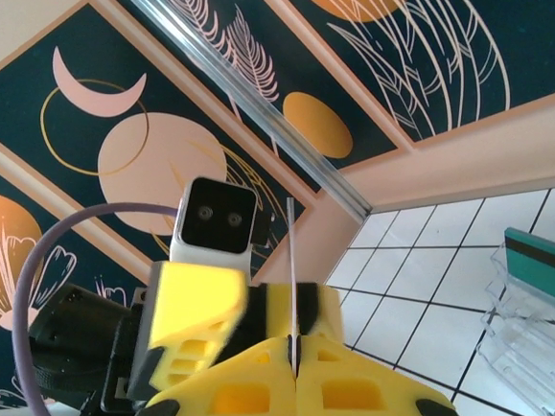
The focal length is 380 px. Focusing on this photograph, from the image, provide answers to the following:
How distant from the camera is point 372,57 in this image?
578 mm

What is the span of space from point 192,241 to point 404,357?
1.291 feet

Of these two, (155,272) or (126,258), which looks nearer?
(155,272)

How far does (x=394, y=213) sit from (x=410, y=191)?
0.182 ft

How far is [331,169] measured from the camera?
89.6cm

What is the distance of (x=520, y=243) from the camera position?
331mm

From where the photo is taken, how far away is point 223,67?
0.836m

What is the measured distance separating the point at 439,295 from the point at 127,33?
76.2cm

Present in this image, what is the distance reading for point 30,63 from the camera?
71.2 centimetres

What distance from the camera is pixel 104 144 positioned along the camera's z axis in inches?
29.35

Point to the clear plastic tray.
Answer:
[528,322]

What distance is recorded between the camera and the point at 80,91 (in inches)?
29.15

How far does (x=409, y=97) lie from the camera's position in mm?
590

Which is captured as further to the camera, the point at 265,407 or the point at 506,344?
the point at 506,344

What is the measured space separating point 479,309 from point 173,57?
2.426 feet

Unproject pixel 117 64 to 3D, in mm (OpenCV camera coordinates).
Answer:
(-319, -286, 770)

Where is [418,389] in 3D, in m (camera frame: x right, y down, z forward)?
(0.024, 0.032, 0.064)

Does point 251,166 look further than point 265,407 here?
Yes
